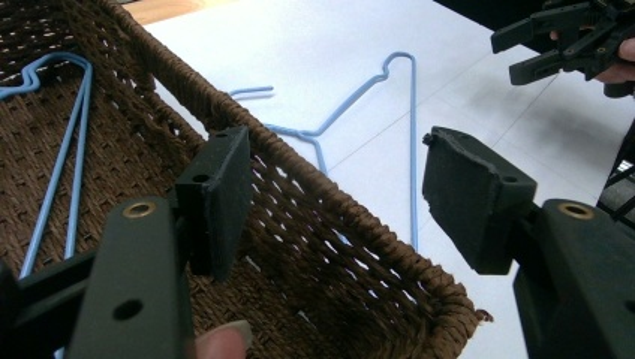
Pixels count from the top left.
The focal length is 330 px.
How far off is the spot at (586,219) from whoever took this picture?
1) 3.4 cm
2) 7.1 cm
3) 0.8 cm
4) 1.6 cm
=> 2) 7.1 cm
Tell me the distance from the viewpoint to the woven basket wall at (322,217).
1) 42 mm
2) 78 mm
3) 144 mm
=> 3) 144 mm
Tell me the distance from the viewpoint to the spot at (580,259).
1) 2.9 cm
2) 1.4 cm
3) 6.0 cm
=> 3) 6.0 cm
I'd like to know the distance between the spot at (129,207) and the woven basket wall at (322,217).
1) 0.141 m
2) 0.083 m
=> 2) 0.083 m
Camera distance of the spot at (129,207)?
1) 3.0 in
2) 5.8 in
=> 1) 3.0 in
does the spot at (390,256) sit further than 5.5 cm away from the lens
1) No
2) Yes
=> 2) Yes
